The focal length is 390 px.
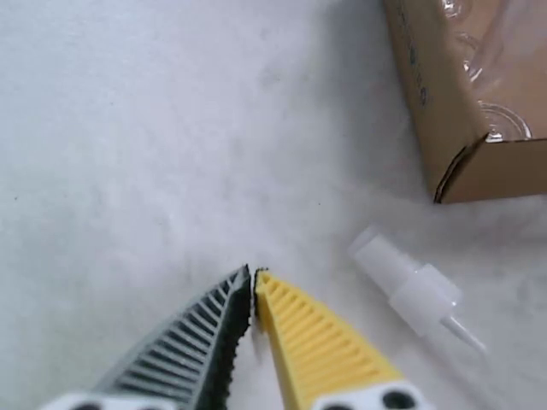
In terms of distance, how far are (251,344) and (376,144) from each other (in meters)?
0.109

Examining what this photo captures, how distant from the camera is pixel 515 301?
0.153 meters

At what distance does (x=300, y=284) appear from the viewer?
0.162 meters

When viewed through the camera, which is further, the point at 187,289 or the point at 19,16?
the point at 19,16

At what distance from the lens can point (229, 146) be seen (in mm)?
193

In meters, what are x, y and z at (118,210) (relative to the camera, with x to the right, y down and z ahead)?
(-0.074, 0.002, 0.183)

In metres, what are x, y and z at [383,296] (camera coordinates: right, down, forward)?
(0.044, 0.037, 0.158)

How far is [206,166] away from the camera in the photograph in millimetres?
190

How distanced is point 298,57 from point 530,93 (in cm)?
11.8

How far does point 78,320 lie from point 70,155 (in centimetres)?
8.5

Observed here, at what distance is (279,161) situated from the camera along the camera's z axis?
0.188 metres

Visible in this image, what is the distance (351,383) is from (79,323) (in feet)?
0.422

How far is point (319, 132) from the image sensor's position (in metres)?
0.193

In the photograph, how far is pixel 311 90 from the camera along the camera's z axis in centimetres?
20.4

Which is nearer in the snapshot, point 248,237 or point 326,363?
point 326,363

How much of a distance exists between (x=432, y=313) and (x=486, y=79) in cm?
12.1

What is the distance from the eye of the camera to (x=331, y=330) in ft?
0.322

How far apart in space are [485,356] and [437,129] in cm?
9.0

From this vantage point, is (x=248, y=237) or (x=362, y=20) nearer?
(x=248, y=237)

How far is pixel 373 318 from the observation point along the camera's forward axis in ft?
0.508

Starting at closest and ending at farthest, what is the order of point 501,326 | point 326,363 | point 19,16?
point 326,363 → point 501,326 → point 19,16

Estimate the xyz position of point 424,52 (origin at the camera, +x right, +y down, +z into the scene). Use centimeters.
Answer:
(6.5, -6.7, 16.8)

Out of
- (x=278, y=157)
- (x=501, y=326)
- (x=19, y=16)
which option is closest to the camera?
(x=501, y=326)
